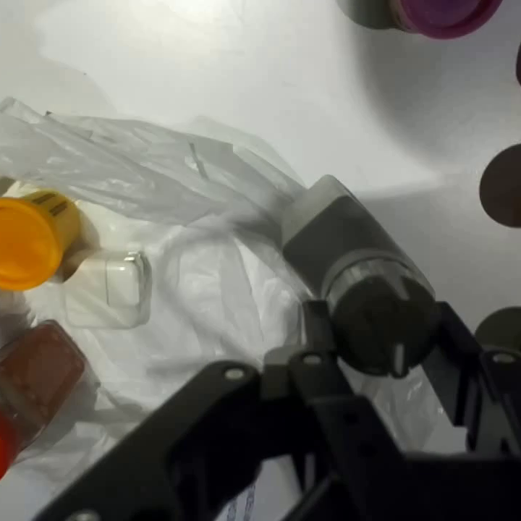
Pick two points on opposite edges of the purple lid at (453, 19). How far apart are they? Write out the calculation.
Actual span ~ 3.9 cm
Edges: (401, 19), (488, 19)
Span in pixels = 488 - 401 = 87 px
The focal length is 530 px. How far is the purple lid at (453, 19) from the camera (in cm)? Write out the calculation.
Distance from the camera = focal length * actual span / span in pixels = 530 * 3.9 / 87 = 23.8 cm
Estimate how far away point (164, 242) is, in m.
0.334
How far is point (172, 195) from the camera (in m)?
0.276
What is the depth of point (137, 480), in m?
0.088
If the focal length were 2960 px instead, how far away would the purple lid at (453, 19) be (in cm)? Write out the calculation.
Distance from the camera = focal length * actual span / span in pixels = 2960 * 3.9 / 87 = 132.7 cm
